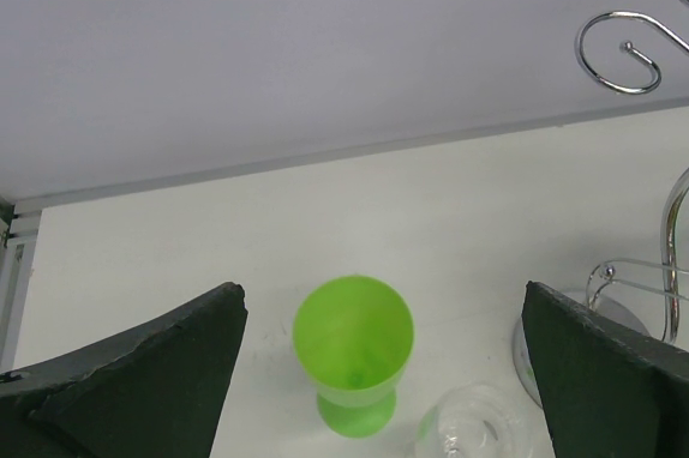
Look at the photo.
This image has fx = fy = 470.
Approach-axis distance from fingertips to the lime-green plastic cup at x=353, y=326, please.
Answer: 10.6cm
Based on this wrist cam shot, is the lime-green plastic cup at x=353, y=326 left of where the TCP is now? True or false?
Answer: true
